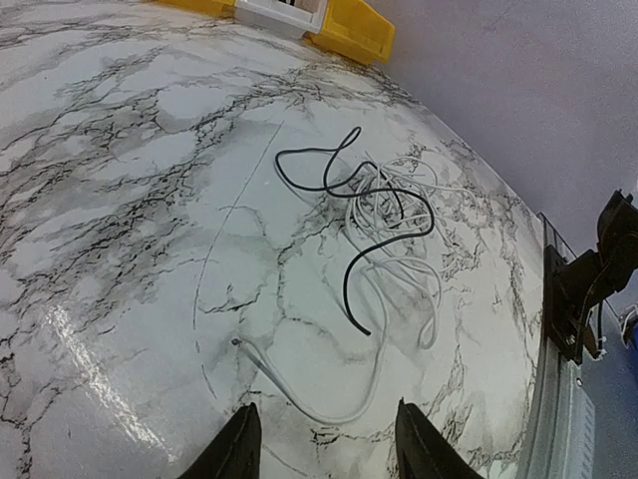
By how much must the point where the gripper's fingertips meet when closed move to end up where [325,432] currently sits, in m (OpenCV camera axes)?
(-0.001, 0.026, 0.036)

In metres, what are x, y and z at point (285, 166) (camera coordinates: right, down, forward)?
(-0.027, -0.054, 0.222)

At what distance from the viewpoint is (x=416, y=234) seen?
249 millimetres

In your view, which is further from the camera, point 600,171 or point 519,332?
point 600,171

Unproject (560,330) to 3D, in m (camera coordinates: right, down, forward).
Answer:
(0.239, 0.086, 0.278)

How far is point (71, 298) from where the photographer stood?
0.11 meters

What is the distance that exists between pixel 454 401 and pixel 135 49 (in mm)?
358

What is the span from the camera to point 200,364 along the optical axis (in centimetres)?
12.2

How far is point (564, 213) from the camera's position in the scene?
1.588ft

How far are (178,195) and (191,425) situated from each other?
11.4 cm

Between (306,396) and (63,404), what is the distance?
0.324ft

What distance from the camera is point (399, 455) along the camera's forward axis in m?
0.09

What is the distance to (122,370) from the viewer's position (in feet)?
0.34

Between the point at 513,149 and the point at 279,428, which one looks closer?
the point at 279,428

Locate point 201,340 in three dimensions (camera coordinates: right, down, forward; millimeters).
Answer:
(-51, 39, 128)

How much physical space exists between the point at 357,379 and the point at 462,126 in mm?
508

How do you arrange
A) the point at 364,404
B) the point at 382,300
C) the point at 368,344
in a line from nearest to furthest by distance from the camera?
1. the point at 364,404
2. the point at 368,344
3. the point at 382,300

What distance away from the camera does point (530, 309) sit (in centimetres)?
27.9

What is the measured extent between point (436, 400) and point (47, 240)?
0.21 m

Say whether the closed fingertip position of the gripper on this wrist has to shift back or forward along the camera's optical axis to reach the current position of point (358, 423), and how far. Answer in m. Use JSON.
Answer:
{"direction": "forward", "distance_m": 0.045}

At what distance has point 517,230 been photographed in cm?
37.9

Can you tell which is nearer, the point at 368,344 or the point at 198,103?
the point at 368,344

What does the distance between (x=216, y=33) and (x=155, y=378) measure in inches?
14.05

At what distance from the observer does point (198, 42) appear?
0.919 feet

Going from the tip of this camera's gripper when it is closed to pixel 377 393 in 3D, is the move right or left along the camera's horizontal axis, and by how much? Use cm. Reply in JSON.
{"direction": "right", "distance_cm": 2.4}

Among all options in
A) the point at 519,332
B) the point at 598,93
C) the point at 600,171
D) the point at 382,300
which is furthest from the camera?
the point at 600,171

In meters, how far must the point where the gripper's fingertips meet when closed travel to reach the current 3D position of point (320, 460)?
0.04
